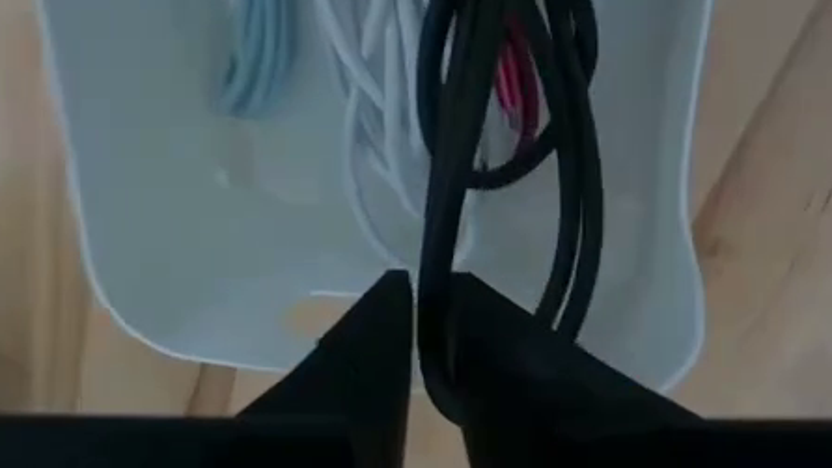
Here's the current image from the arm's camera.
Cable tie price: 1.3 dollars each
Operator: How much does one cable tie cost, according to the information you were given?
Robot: One cable tie costs 1.3 dollars.
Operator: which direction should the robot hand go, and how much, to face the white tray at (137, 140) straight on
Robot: Left: 7.3 cm / up: 1.8 cm
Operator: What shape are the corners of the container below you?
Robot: Rounded
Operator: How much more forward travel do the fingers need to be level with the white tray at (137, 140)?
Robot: 5.2 cm
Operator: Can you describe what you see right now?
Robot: I see my dark gripper holding a black cable over a pale plastic bin with other coiled cables in it, on a wooden surface.
